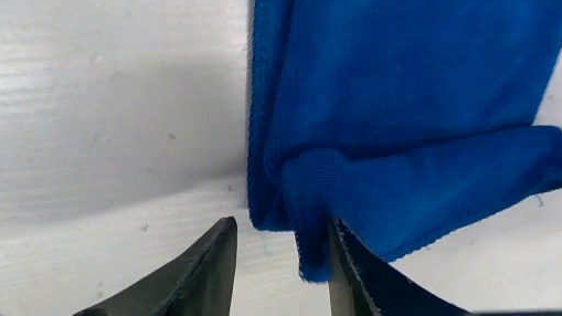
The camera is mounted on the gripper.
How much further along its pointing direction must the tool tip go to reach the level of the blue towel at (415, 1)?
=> 65 millimeters
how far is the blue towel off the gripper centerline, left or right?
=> 49 millimeters to the right
